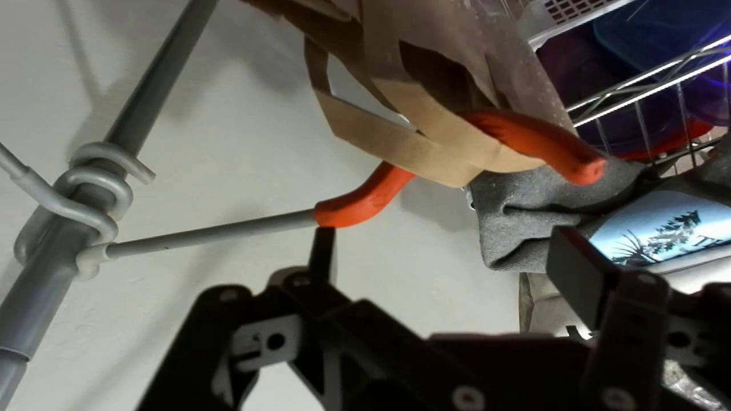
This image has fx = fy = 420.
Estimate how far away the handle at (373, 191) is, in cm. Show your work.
True size ~ 4.9 cm
Edges: (320, 225), (406, 171)
Size in the image = sqrt((406 - 320)**2 + (225 - 171)**2) = 102 px
Distance from the camera = focal length * true size / size in the image = 420 * 4.9 / 102 = 20.2 cm
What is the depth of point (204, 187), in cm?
58.6
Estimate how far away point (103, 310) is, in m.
0.42
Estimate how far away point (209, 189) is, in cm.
59.0
